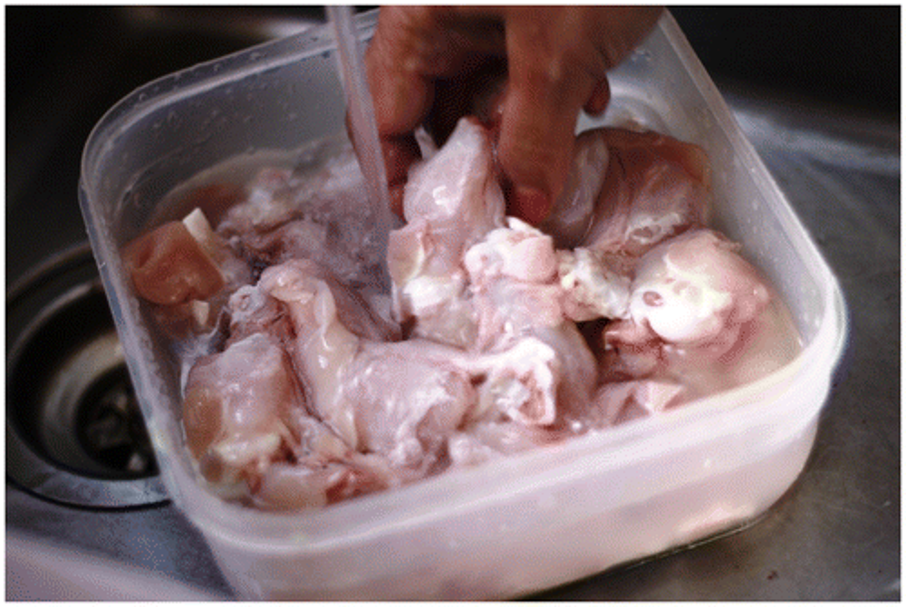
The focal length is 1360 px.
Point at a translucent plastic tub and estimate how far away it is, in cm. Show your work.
Location: (510, 493)
Edge pixels: (91, 238), (803, 461)
Size in the image = sqrt((803 - 91)^2 + (461 - 238)^2) = 746 px
Physical size ≈ 21.5 cm
Distance = focal length * physical size / size in the image = 1360 * 21.5 / 746 = 39.2 cm
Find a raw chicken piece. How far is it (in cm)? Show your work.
Location: (421, 377)
Edge pixels: (294, 356), (587, 399)
Size in the image = sqrt((587 - 294)^2 + (399 - 356)^2) = 296 px
Physical size ≈ 8.8 cm
Distance = focal length * physical size / size in the image = 1360 * 8.8 / 296 = 40.4 cm
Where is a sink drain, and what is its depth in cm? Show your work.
Location: (73, 394)
Edge pixels: (46, 265), (98, 506)
Size in the image = sqrt((98 - 46)^2 + (506 - 265)^2) = 247 px
Physical size ≈ 9.2 cm
Distance = focal length * physical size / size in the image = 1360 * 9.2 / 247 = 50.7 cm
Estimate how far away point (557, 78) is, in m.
0.397
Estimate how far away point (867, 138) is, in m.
0.535
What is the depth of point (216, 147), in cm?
50.4
